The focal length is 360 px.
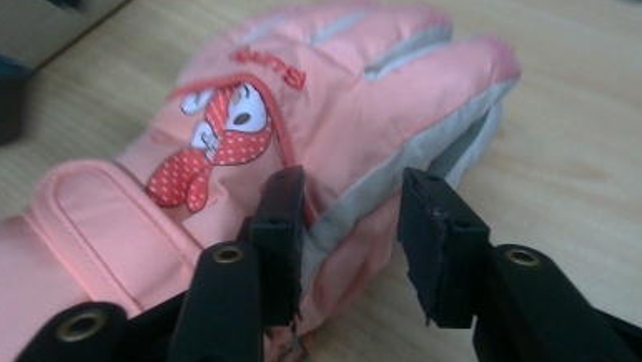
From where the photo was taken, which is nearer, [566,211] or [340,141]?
[340,141]

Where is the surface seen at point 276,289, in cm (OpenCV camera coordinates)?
(-0.9, 2.1, 7.0)

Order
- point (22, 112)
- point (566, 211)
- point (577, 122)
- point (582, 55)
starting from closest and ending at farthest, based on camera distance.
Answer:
1. point (22, 112)
2. point (566, 211)
3. point (577, 122)
4. point (582, 55)

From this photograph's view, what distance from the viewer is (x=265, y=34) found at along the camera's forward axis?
0.342 feet

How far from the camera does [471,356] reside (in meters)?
0.144

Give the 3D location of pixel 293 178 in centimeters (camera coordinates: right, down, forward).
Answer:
(-0.6, -0.1, 8.4)

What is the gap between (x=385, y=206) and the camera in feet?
0.327

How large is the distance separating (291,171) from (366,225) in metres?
0.027

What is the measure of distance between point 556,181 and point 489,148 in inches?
1.36

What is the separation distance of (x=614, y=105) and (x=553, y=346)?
208 millimetres

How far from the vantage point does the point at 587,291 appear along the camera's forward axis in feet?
0.500

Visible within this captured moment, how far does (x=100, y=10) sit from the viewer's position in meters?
0.253

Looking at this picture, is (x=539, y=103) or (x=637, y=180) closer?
(x=637, y=180)

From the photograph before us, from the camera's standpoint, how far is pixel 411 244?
0.087 metres

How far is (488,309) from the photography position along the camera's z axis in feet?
0.221

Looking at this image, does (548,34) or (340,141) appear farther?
(548,34)

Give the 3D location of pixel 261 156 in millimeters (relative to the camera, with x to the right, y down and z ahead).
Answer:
(-14, -6, 86)

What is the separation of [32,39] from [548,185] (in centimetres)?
31.1

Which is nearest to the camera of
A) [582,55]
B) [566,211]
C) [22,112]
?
[22,112]

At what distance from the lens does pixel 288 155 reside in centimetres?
9.0

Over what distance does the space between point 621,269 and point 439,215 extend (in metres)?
0.135

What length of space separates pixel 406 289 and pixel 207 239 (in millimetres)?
107

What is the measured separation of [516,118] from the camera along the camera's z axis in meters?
0.197
